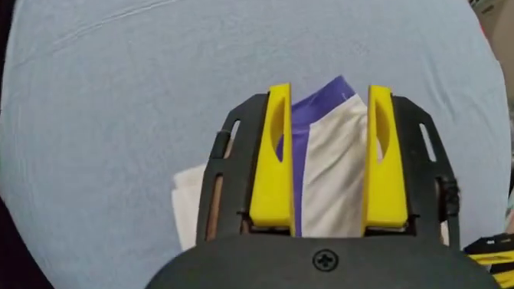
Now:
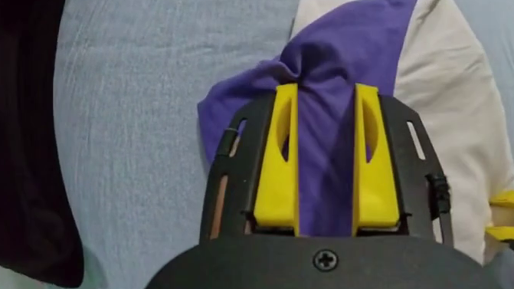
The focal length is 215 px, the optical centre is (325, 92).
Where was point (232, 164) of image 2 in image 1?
on the gripper
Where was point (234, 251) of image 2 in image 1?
on the gripper
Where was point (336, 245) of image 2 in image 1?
on the gripper
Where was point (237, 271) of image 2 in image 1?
on the gripper
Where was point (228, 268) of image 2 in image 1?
on the gripper
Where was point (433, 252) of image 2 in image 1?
on the gripper
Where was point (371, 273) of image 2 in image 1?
on the gripper
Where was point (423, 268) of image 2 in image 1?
on the gripper
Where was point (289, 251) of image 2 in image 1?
on the gripper
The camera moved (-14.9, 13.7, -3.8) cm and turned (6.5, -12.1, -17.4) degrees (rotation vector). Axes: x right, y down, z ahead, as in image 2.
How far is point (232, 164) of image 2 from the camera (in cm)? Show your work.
Same point in image 1: it moves with the camera, so can't triangulate
Depth by eye ≈ 7.6 cm
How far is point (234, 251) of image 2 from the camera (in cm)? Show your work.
Same point in image 1: it moves with the camera, so can't triangulate
Depth by eye ≈ 4.5 cm
